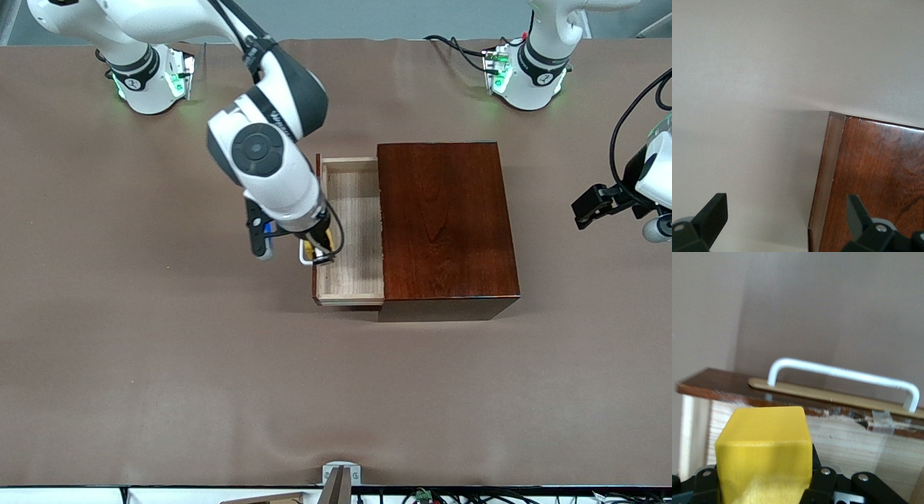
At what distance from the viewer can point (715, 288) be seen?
1.025ft

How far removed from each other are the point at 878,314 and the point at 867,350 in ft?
0.20

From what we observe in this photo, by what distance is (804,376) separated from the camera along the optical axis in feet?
1.19

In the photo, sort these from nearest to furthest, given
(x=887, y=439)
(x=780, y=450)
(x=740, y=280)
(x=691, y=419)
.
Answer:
(x=780, y=450) < (x=691, y=419) < (x=887, y=439) < (x=740, y=280)

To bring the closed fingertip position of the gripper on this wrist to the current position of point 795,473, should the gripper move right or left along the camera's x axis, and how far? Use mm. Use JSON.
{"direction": "right", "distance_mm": 20}

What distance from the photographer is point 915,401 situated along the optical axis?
229mm

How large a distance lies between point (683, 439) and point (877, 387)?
1.049ft

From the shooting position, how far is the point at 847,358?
0.36 metres

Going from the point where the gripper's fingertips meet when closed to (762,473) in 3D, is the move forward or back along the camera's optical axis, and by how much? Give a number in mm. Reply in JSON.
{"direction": "back", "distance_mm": 59}

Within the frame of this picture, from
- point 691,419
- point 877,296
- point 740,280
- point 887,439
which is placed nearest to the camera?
point 691,419

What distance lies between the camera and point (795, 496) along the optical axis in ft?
0.35

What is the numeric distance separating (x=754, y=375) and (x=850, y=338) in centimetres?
17.7

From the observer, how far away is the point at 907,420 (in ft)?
0.69

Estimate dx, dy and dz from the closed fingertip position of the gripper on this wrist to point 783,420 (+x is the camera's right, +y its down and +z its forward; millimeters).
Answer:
(13, -34, -38)

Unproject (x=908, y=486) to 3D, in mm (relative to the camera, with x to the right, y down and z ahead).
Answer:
(159, 157, 302)

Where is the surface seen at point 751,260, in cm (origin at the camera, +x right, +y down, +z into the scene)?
(-7.1, -17.9, 30.4)

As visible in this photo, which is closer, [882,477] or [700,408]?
[700,408]

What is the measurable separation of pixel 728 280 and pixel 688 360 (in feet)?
0.50

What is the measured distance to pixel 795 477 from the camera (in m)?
0.11

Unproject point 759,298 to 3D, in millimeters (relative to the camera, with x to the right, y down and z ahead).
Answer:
(-62, -127, 321)

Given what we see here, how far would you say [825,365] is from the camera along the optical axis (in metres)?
0.36

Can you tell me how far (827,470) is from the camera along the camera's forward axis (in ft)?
0.38

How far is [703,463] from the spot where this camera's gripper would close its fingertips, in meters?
0.15

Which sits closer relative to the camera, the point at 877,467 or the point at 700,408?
the point at 700,408

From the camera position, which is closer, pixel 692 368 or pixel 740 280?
pixel 740 280

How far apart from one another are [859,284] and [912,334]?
0.406ft

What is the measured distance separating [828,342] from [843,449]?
173mm
